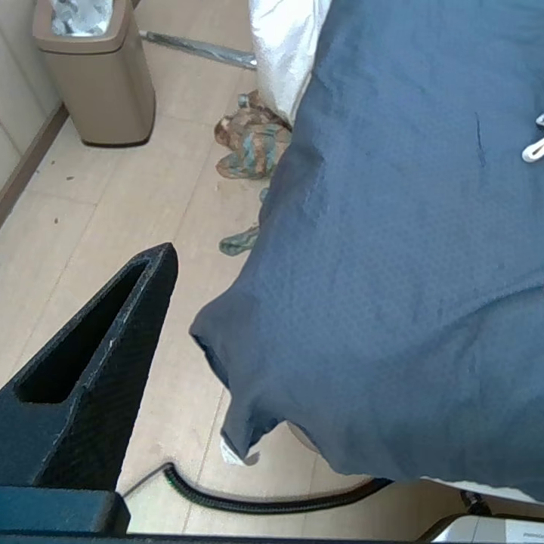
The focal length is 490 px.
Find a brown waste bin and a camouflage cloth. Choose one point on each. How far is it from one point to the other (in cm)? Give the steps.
Brown waste bin: pixel (96, 63), depth ≈ 92.0 cm
Camouflage cloth: pixel (253, 133), depth ≈ 114.4 cm
Difference across the image ≈ 27.5 cm
Depth difference = 114.4 - 92.0 = 22.4 cm
Total distance = √(difference across the image² + depth difference²) = √(27.5² + 22.4²) = 35.5 cm
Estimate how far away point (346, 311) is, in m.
0.405
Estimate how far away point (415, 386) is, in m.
0.401
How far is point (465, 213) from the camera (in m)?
0.430
